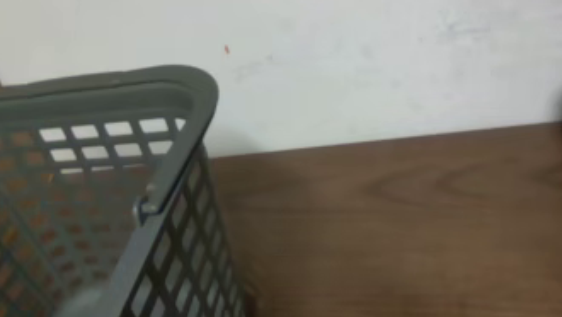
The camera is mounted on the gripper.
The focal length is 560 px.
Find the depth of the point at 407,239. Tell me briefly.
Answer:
Measured from the camera, the point at 407,239 is 0.618 m away.
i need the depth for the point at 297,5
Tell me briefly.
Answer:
In this image, the depth of the point at 297,5 is roughly 0.671 m.
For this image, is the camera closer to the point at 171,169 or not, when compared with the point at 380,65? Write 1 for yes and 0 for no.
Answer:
1
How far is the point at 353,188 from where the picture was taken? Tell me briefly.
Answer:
Measured from the camera, the point at 353,188 is 0.707 m away.
